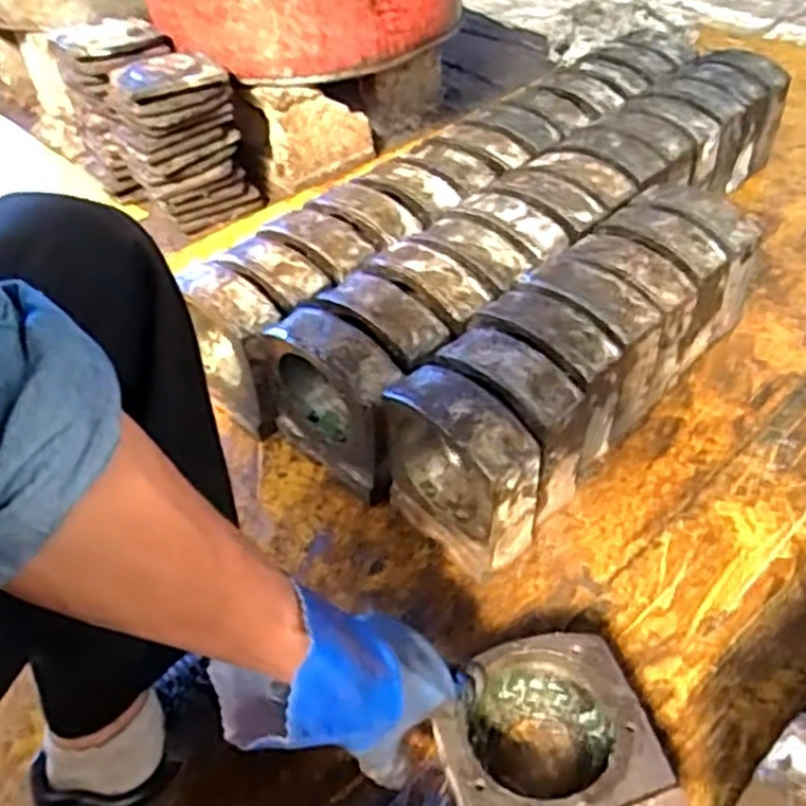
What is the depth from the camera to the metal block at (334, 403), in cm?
92.2
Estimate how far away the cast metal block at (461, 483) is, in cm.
79.9
